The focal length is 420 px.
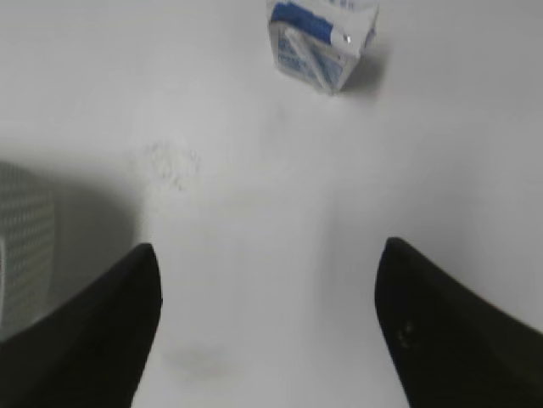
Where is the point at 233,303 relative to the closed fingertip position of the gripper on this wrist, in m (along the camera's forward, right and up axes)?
(0.251, -0.034, -0.077)

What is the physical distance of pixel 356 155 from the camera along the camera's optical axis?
36.7 centimetres

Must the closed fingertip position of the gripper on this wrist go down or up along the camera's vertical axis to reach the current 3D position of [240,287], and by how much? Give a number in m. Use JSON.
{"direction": "down", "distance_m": 0.063}

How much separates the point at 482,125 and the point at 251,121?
7.90 inches

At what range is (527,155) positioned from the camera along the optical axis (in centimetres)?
36.3

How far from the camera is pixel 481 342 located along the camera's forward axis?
7.1 cm

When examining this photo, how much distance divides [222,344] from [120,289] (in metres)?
0.30

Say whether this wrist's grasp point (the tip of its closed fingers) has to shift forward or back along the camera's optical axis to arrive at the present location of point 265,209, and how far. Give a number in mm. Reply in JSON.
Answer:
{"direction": "forward", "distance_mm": 249}

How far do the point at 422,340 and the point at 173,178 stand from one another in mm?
308

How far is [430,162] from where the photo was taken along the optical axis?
0.36 m

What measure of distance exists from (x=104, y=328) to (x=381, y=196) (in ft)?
1.02

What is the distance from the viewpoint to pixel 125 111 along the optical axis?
373mm

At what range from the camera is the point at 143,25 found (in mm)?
372

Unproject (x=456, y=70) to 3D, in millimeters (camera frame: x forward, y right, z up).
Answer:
(364, 158, 102)

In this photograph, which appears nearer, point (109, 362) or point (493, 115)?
point (109, 362)

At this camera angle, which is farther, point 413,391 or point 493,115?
point 493,115

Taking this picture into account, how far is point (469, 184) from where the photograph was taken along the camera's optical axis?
36.4cm

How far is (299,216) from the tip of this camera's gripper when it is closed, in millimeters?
249

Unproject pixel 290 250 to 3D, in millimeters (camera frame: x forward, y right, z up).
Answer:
(370, 15, -55)

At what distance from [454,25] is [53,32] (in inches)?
13.90

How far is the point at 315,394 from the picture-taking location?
14.60 inches

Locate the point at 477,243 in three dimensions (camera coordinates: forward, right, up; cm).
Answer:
(36.5, 17.7, -4.8)

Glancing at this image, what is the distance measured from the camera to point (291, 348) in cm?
37.1

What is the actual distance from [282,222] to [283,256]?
0.03 metres

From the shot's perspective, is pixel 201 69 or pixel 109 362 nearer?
pixel 109 362
